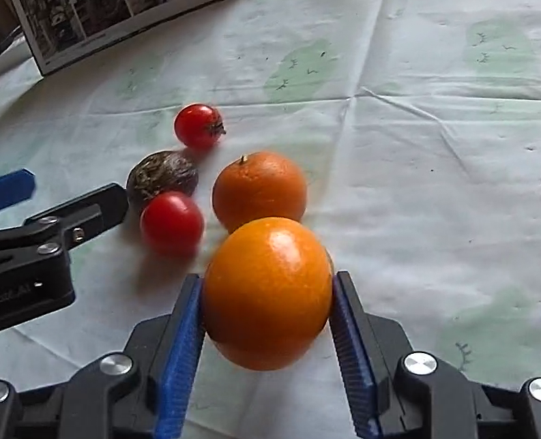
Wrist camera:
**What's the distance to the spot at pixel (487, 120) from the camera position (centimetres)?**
17.8 cm.

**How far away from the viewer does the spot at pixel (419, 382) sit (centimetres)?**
7.3 cm.

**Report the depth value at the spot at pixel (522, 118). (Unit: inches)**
6.7 in.

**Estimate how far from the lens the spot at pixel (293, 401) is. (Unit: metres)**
0.136 m.

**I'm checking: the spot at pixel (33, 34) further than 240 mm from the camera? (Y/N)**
Y.

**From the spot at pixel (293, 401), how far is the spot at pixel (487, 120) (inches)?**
5.9 in.

